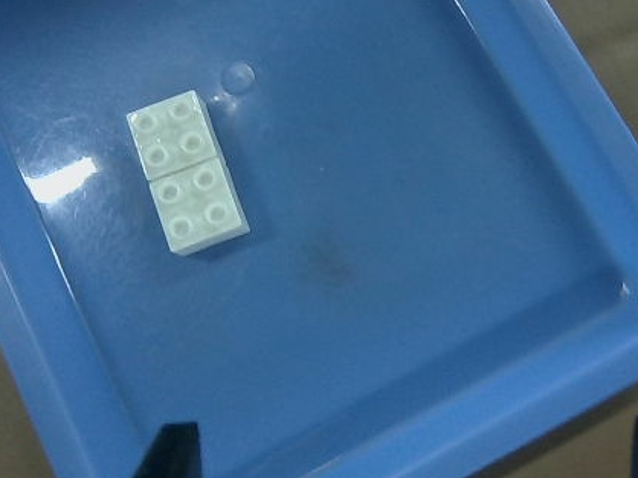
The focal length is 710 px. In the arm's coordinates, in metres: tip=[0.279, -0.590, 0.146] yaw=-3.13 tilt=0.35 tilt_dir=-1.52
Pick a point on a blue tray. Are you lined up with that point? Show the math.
Blue tray: pixel (467, 263)
Going straight down, the gripper lands at: (396, 398)
Offset right in the image ≈ 0.033 m
Offset up in the image ≈ 0.057 m
Image right, in the arm's axes = (cos(yaw), sin(yaw)) = (cos(-3.13), sin(-3.13)) = (-1.000, -0.012)
Image up, in the arm's axes = (-sin(yaw), cos(yaw)) = (0.012, -1.000)
Move = offset right * image right + offset up * image up = 0.033 * (-1.000, -0.012) + 0.057 * (0.012, -1.000) = (-0.032, -0.057) m
Goal = tip + move = (0.279, -0.590) + (-0.032, -0.057) = (0.247, -0.647) m
Length of the move = sqrt((-0.032)^2 + (-0.057)^2) = 0.065 m
Lined up (within 0.02 m)? 0.065 >= 0.02, so no
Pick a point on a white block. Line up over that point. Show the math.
White block: pixel (199, 209)
Going straight down, the gripper lands at: (396, 398)
Offset right in the image ≈ -0.082 m
Offset up in the image ≈ 0.080 m
Image right, in the arm's axes = (cos(yaw), sin(yaw)) = (cos(-3.13), sin(-3.13)) = (-1.000, -0.012)
Image up, in the arm's axes = (-sin(yaw), cos(yaw)) = (0.012, -1.000)
Move = offset right * image right + offset up * image up = -0.082 * (-1.000, -0.012) + 0.080 * (0.012, -1.000) = (0.083, -0.079) m
Goal = tip + move = (0.279, -0.590) + (0.083, -0.079) = (0.362, -0.669) m
Length of the move = sqrt(0.083^2 + (-0.079)^2) = 0.115 m
Lined up before the move (within 0.02 m)? 0.115 >= 0.02, so no
